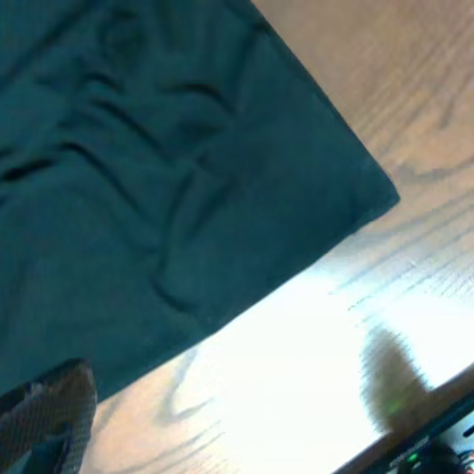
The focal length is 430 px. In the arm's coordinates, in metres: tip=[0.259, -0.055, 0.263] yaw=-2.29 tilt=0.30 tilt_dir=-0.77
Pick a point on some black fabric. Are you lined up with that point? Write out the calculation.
Black fabric: pixel (131, 169)
Going straight down, the gripper lands at: (297, 234)
Error right in the image: about -0.142 m
Error up in the image: about 0.055 m
Image right, in the arm's axes = (cos(yaw), sin(yaw)) = (cos(-2.29), sin(-2.29)) = (-0.659, -0.752)
Image up, in the arm's axes = (-sin(yaw), cos(yaw)) = (0.752, -0.659)
Move = error right * image right + error up * image up = -0.142 * (-0.659, -0.752) + 0.055 * (0.752, -0.659) = (0.135, 0.071) m
New position = tip + move = (0.259, -0.055) + (0.135, 0.071) = (0.394, 0.016) m
Distance to move = sqrt(0.135^2 + 0.071^2) = 0.153 m
Lined up (within 0.02 m)? 0.153 >= 0.02, so no
